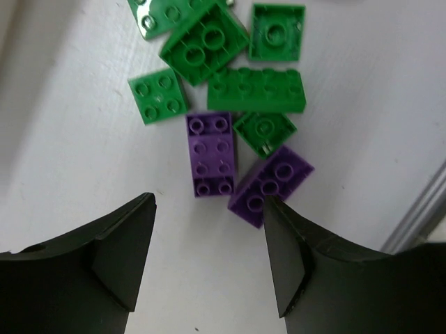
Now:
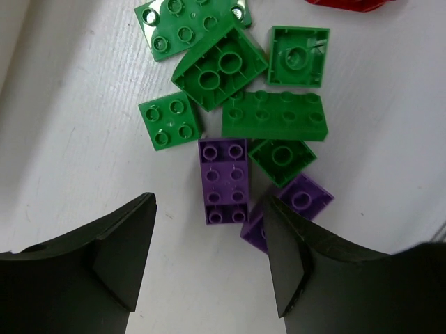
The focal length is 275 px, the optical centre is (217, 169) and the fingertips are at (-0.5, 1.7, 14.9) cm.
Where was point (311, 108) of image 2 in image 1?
[291, 81]
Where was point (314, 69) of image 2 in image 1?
[293, 46]
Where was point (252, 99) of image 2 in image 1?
[235, 74]
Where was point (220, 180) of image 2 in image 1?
[207, 153]
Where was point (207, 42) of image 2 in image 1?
[191, 19]
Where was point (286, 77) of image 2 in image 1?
[267, 54]
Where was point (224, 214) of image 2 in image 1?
[211, 186]
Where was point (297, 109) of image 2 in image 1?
[277, 83]
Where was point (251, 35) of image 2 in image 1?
[233, 13]
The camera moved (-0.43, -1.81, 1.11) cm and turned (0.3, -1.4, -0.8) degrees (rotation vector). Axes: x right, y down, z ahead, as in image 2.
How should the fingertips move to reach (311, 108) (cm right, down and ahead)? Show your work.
Same point in image 1: (291, 81)
Lens distortion: small
Without the rotation = (291, 81) rotated by (-0.3, 1.4, 0.8) degrees = (299, 83)
Parallax in y = 83 − 108 = -25 px
Pixels from centre = 83 − 169 = -86 px
Depth = (focal length × move down − pixels from centre × move ahead) / parallax = (275 × (-1.81) − (-86) × 1.11) / (-25) = (-497.75 − (-95.46)) / (-25) = -402.29 / (-25) = 16.1 cm
Right of the camera = (x − centre x) × depth / focal length = (311 − 217) × 16.1 / 275 = 5.5 cm
Down from the camera = (y − centre y) × depth / focal length = (108 − 169) × 16.1 / 275 = -3.6 cm
Offset = (right, down, depth) − fingertips = (5.5, -3.6, 16.1) − (-0.5, 1.7, 14.9) = (6.0, -5.3, 1.2) cm
Between the fingers? no
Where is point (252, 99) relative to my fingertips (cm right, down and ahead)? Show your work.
Same point in image 1: (235, 74)
Lens distortion: small
Without the rotation = (235, 74) rotated by (-0.3, 1.4, 0.8) degrees = (243, 76)
Parallax in y = 76 − 99 = -23 px
Pixels from centre = 76 − 169 = -93 px
Depth = (focal length × move down − pixels from centre × move ahead) / parallax = (275 × (-1.81) − (-93) × 1.11) / (-23) = (-497.75 − (-103.23)) / (-23) = -394.52 / (-23) = 17.2 cm
Right of the camera = (x − centre x) × depth / focal length = (252 − 217) × 17.2 / 275 = 2.2 cm
Down from the camera = (y − centre y) × depth / focal length = (99 − 169) × 17.2 / 275 = -4.4 cm
Offset = (right, down, depth) − fingertips = (2.2, -4.4, 17.2) − (-0.5, 1.7, 14.9) = (2.7, -6.1, 2.3) cm
Between the fingers? no
